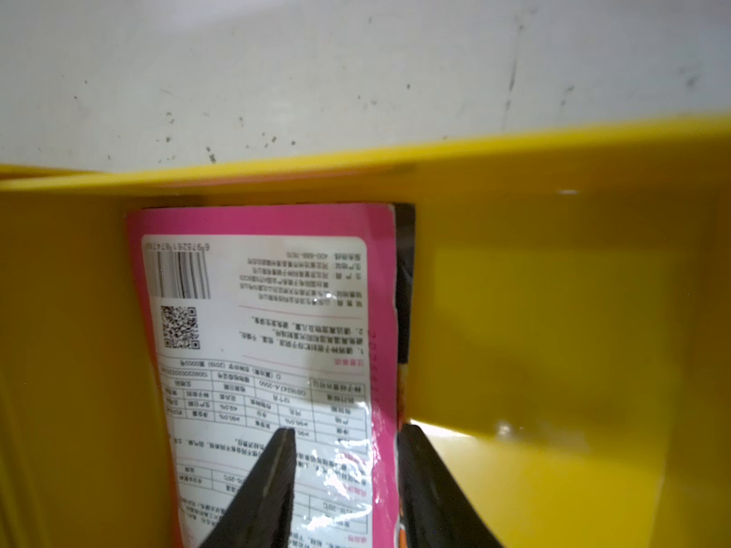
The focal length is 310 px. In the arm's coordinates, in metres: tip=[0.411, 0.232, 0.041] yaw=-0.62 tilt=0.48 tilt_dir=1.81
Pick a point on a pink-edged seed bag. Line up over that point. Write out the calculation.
Pink-edged seed bag: pixel (265, 332)
Spot straight below the gripper: (359, 418)
Error right in the picture ≈ -0.034 m
Error up in the picture ≈ 0.026 m
Picture right, in the arm's axes = (cos(yaw), sin(yaw)) = (cos(-0.62), sin(-0.62)) = (0.814, -0.581)
Picture up, in the arm's axes = (-sin(yaw), cos(yaw)) = (0.581, 0.814)
Move = error right * picture right + error up * picture up = -0.034 * (0.814, -0.581) + 0.026 * (0.581, 0.814) = (-0.013, 0.041) m
Target = tip + move = (0.411, 0.232) + (-0.013, 0.041) = (0.398, 0.273) m
Length of the move = sqrt((-0.013)^2 + 0.041^2) = 0.043 m
Already lined up (within 0.02 m)? 0.043 >= 0.02, so no
